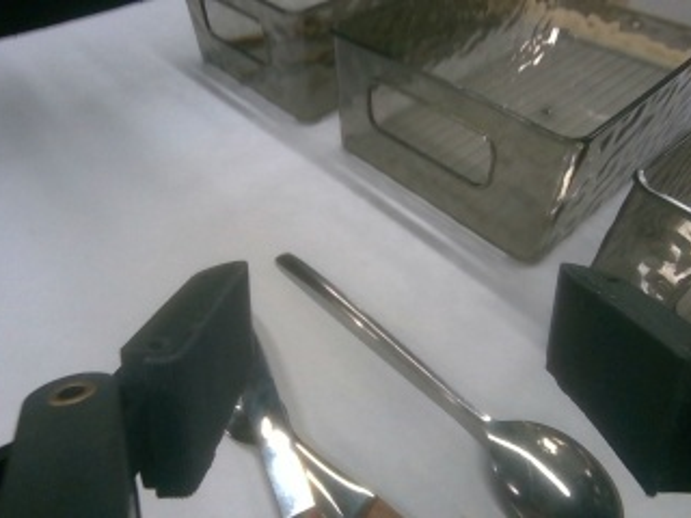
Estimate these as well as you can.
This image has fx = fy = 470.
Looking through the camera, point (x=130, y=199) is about 28.8cm away.
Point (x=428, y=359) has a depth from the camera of 20.6cm.
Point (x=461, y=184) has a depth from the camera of 24.0cm.
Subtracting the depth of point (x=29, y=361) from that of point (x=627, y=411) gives -13.9cm.
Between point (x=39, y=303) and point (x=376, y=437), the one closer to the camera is point (x=376, y=437).
